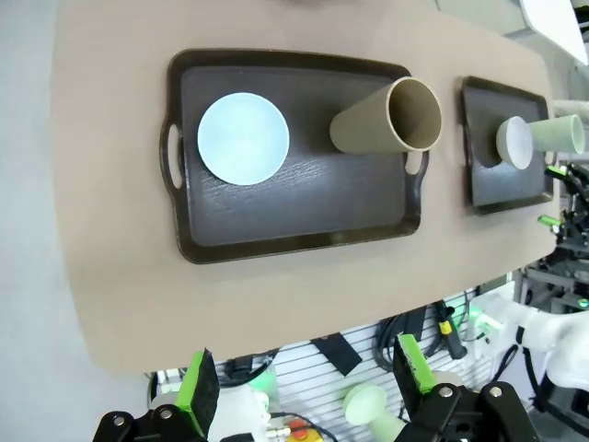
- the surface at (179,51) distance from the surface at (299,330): 456 mm
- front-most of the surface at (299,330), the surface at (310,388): The surface at (299,330)
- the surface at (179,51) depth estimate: 401 mm
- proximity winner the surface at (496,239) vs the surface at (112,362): The surface at (112,362)
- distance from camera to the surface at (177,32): 396 mm
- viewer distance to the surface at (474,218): 629 mm
